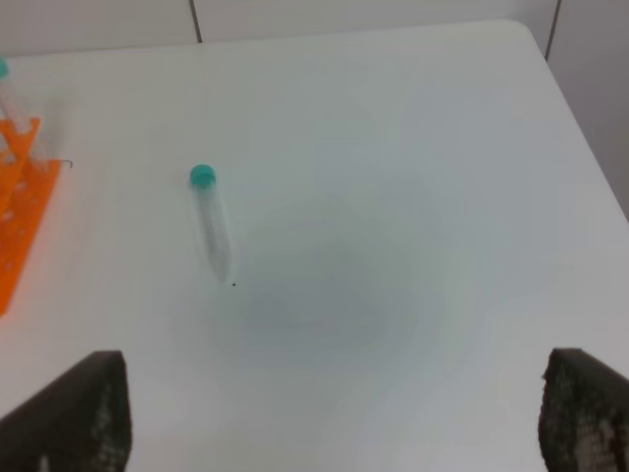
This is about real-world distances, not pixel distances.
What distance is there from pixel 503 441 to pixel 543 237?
0.18 metres

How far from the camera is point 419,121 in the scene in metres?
0.61

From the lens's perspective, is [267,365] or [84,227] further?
[84,227]

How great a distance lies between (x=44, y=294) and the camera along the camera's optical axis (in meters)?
0.48

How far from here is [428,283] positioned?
0.47 metres

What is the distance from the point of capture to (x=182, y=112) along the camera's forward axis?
0.63m

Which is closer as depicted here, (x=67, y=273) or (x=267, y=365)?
(x=267, y=365)

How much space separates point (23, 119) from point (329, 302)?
0.32 m

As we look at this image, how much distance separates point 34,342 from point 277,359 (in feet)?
0.58

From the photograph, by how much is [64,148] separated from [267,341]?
0.30 metres

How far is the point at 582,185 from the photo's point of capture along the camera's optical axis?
1.781 ft

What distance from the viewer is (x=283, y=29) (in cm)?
72.6

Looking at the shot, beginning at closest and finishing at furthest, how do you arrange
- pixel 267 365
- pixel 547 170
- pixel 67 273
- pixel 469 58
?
pixel 267 365 < pixel 67 273 < pixel 547 170 < pixel 469 58

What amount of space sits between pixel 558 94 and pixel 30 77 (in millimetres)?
557

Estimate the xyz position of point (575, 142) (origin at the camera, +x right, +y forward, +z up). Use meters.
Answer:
(0.243, 0.583, 0.087)

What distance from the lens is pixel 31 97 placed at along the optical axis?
2.145 feet

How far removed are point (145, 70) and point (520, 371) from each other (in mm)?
497

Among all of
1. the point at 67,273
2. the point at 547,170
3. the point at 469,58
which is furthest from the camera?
the point at 469,58

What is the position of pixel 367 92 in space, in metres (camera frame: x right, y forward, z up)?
(0.055, 0.644, 0.149)

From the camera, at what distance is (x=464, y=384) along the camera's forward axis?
1.363 feet

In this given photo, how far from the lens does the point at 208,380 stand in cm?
42.3

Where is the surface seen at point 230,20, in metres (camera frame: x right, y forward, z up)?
(-0.096, 0.715, 0.246)

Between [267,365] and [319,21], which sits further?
[319,21]
